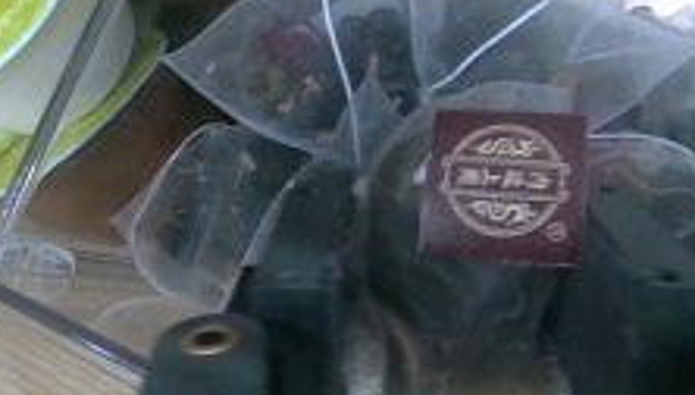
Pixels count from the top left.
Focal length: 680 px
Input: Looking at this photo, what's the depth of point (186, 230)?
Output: 13.5 centimeters
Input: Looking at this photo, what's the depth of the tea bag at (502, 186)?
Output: 7.6 centimeters
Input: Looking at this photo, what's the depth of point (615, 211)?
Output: 8.0 centimeters
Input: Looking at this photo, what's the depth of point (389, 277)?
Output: 8.5 centimeters
